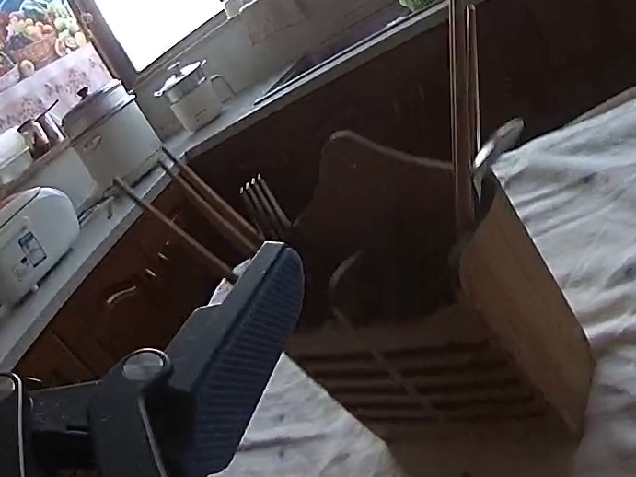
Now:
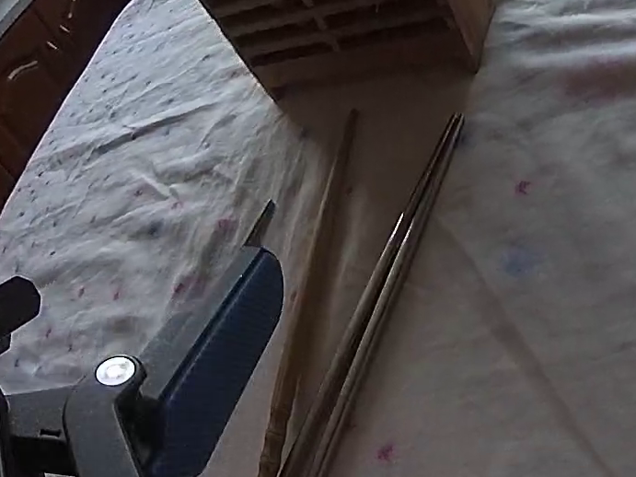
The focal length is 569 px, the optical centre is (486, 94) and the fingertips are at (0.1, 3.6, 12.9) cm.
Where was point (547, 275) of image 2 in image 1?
out of view
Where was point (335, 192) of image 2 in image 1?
out of view
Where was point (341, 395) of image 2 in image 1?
out of view
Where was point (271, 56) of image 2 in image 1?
[380, 419]
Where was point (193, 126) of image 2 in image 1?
[308, 455]
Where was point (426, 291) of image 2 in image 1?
out of view
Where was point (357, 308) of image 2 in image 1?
out of view
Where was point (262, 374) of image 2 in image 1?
out of view
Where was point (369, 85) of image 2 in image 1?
[478, 446]
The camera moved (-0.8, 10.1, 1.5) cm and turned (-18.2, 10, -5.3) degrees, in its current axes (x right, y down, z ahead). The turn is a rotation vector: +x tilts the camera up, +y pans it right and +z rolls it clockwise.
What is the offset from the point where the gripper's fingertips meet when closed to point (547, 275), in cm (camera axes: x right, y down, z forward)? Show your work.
Match in image 1: out of view, so can't triangulate
Depth ≈ 18.1 cm
Right of the camera ≈ 2.0 cm
Down from the camera ≈ 6.0 cm
From the fingertips = (right, down, depth) − fingertips = (2.0, 6.0, 18.1) − (0.1, 3.6, 12.9) = (1.9, 2.4, 5.2) cm
Would closing now pinch that exact spot? no
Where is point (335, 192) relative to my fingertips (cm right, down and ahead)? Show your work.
Match in image 1: out of view, so can't triangulate
Depth ≈ 24.0 cm
Right of the camera ≈ -6.6 cm
Down from the camera ≈ 4.3 cm
From the fingertips = (right, down, depth) − fingertips = (-6.6, 4.3, 24.0) − (0.1, 3.6, 12.9) = (-6.7, 0.7, 11.1) cm
Would closing now pinch that exact spot? no
